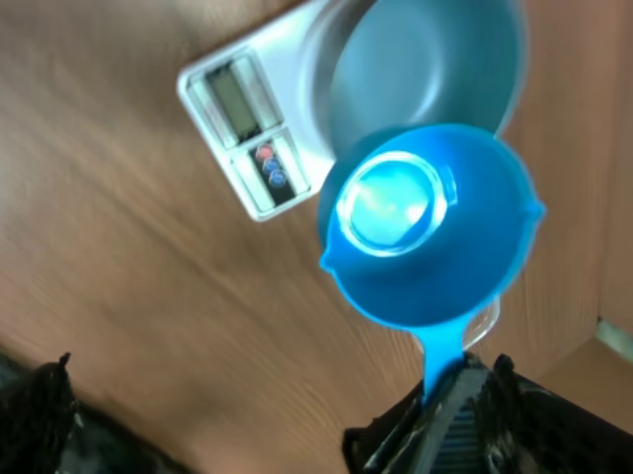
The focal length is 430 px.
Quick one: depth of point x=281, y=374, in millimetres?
561

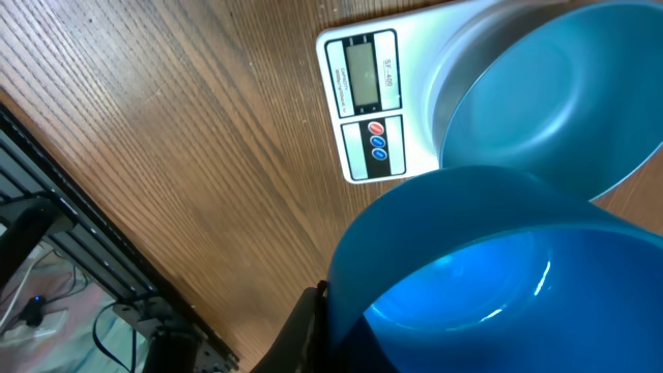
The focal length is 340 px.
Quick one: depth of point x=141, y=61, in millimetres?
265

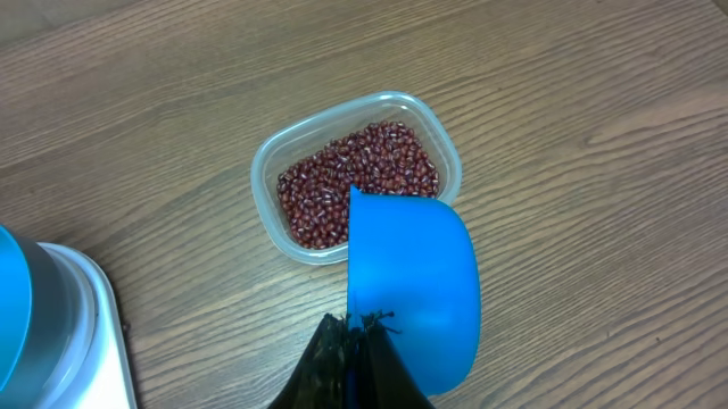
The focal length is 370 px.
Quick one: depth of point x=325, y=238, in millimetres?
303

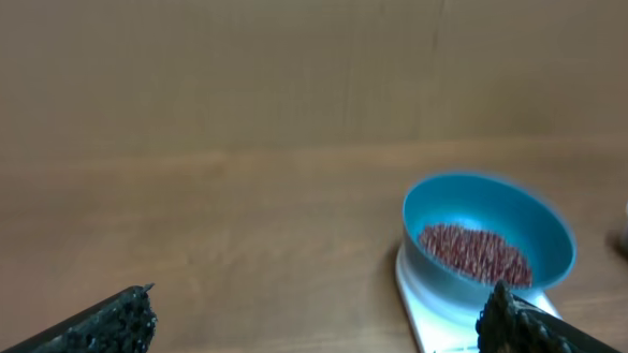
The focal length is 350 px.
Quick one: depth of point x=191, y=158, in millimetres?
621

